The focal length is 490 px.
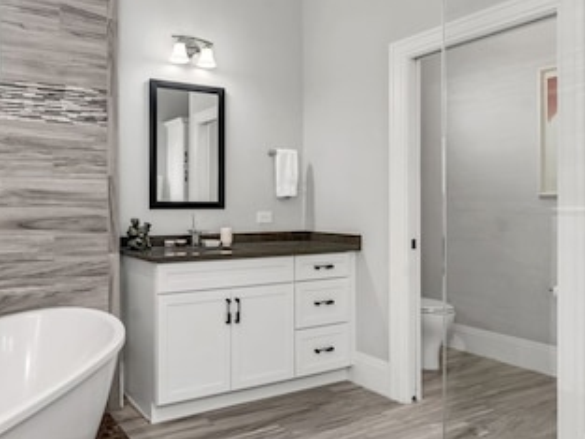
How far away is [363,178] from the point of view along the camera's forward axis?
3.30 metres

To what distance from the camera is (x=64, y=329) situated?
2260 millimetres

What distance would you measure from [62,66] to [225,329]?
5.63 feet

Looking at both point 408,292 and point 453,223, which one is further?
point 408,292

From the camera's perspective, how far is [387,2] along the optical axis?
313 cm

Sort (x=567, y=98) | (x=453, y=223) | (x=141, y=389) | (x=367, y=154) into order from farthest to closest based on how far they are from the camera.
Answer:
(x=367, y=154) → (x=141, y=389) → (x=453, y=223) → (x=567, y=98)

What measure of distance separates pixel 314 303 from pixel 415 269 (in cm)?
62

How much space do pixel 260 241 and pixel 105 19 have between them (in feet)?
5.76

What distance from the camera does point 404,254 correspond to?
3.06 meters

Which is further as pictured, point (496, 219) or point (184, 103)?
point (184, 103)

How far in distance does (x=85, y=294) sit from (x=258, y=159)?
1.54 m

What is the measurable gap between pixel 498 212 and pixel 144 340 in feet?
6.18

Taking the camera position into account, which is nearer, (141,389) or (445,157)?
(445,157)

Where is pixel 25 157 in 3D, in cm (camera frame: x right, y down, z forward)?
(-143, -33, 241)

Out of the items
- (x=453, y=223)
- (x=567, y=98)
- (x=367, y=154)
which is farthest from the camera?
(x=367, y=154)

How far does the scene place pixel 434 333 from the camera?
11.2ft

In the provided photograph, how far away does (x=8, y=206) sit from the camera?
2.36 metres

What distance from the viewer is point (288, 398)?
3.00 meters

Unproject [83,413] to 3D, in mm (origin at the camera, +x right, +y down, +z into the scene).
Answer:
(-785, 724, 1730)

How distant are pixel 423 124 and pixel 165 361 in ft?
7.90

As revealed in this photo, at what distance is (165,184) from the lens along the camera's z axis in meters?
3.07

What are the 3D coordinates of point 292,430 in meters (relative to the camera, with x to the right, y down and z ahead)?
(-0.03, 1.07, 2.57)

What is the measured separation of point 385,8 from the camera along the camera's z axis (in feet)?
10.3
